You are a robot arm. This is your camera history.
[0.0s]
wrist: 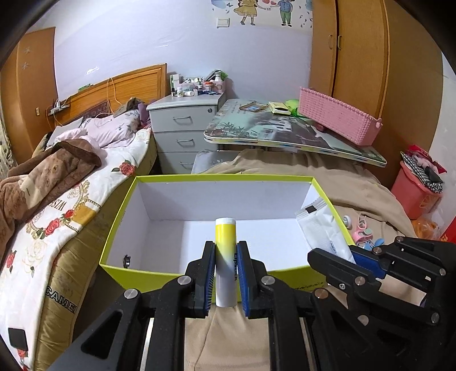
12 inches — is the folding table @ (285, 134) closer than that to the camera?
No.
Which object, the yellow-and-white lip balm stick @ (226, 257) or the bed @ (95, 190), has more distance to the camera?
Checking the yellow-and-white lip balm stick @ (226, 257) against the bed @ (95, 190), the farther from the camera turns out to be the bed.
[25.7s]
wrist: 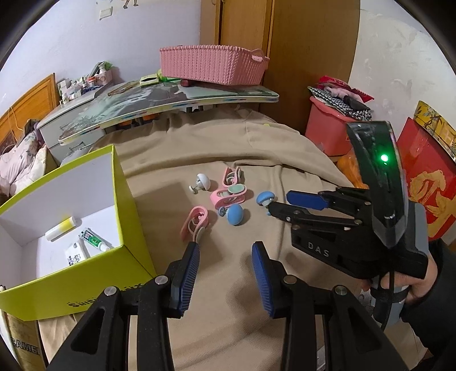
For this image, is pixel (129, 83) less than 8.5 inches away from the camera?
No.
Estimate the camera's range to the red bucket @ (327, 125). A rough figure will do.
From the viewpoint of this photo, the red bucket @ (327, 125) is 22 inches away.
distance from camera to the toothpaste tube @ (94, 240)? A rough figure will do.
The toothpaste tube @ (94, 240) appears at a camera distance of 7 inches.
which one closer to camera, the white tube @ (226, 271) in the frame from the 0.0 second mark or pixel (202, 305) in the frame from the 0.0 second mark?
For the white tube @ (226, 271) in the frame from the 0.0 second mark versus pixel (202, 305) in the frame from the 0.0 second mark, closer to the camera is pixel (202, 305) in the frame from the 0.0 second mark.
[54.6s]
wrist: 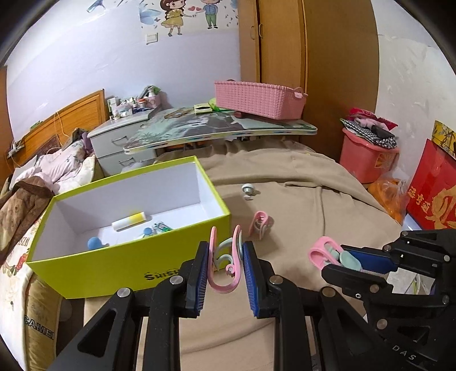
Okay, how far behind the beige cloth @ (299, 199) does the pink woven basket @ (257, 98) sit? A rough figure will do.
The front-to-back separation from the beige cloth @ (299, 199) back to the pink woven basket @ (257, 98) is 5 inches.
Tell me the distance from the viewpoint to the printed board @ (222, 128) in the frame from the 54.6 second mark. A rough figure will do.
From the lens, the printed board @ (222, 128) in the frame from the 54.6 second mark is about 18 inches away.
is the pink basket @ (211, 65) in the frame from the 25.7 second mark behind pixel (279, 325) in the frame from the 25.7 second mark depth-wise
Yes.
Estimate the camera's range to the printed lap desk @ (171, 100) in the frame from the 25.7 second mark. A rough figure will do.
The printed lap desk @ (171, 100) in the frame from the 25.7 second mark is at a depth of 13 inches.
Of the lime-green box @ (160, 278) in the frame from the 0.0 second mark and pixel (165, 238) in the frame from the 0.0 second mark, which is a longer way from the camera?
Depth comparison of the lime-green box @ (160, 278) in the frame from the 0.0 second mark and pixel (165, 238) in the frame from the 0.0 second mark: the farther is pixel (165, 238) in the frame from the 0.0 second mark.
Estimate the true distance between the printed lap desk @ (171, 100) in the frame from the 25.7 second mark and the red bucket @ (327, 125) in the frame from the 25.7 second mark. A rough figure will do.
distance from the printed lap desk @ (171, 100) in the frame from the 25.7 second mark to the red bucket @ (327, 125) in the frame from the 25.7 second mark is roughly 23 inches
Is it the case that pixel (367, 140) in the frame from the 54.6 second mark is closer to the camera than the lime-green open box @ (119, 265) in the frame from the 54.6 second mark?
No.
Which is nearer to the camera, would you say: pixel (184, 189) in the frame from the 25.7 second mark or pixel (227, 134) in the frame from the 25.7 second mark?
Pixel (184, 189) in the frame from the 25.7 second mark and pixel (227, 134) in the frame from the 25.7 second mark differ in depth, and the closer of them is pixel (184, 189) in the frame from the 25.7 second mark.
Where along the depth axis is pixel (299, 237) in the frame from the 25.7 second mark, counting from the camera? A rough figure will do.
The distance from the camera to pixel (299, 237) in the frame from the 25.7 second mark is 5 inches.
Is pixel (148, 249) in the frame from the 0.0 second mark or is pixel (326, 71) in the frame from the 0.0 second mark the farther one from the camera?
Comparing pixel (148, 249) in the frame from the 0.0 second mark with pixel (326, 71) in the frame from the 0.0 second mark, the object at greater depth is pixel (326, 71) in the frame from the 0.0 second mark.
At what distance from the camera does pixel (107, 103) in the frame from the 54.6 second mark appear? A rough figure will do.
Pixel (107, 103) in the frame from the 54.6 second mark lies at roughly 36 inches from the camera.
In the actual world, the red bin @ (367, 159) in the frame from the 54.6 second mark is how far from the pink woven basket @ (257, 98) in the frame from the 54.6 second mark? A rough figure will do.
Measured point to point, the red bin @ (367, 159) in the frame from the 54.6 second mark and the pink woven basket @ (257, 98) in the frame from the 54.6 second mark are 21 inches apart.
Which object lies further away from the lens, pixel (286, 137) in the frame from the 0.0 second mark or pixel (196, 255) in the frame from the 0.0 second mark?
Of pixel (286, 137) in the frame from the 0.0 second mark and pixel (196, 255) in the frame from the 0.0 second mark, the more distant from the viewpoint is pixel (286, 137) in the frame from the 0.0 second mark.
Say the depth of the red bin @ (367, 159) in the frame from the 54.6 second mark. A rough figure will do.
Along the camera's viewing axis, the red bin @ (367, 159) in the frame from the 54.6 second mark is 22 inches out.
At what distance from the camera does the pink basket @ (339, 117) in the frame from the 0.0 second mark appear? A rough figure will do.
The depth of the pink basket @ (339, 117) in the frame from the 0.0 second mark is 16 inches.
